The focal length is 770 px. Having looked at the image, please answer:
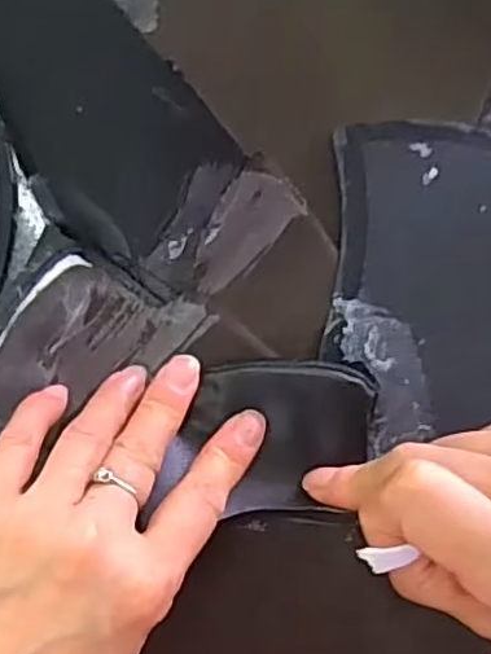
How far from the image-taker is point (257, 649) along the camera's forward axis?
0.273 meters

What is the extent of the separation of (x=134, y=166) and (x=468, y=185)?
0.402ft

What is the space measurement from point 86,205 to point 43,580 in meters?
0.140

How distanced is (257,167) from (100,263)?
0.209 feet

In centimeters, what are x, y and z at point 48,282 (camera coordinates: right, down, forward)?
(-7.0, -1.5, 27.4)

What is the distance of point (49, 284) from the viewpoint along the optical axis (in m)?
0.274

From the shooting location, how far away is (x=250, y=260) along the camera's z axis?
0.973ft

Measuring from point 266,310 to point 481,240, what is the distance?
3.22 inches

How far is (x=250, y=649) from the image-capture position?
0.272 meters

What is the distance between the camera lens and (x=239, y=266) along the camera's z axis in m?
0.296

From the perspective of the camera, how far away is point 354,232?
0.995ft

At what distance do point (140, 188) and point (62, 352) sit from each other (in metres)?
0.063

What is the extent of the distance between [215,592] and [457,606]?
0.269 feet

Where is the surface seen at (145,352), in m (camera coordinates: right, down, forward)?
(-0.038, 0.010, 0.293)

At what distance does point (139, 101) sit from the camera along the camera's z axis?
26.8cm

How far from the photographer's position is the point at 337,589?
0.282 meters

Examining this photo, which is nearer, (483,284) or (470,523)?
(470,523)

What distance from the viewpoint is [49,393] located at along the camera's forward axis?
0.881ft

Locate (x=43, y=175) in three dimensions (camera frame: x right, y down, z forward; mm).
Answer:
(-75, -54, 292)
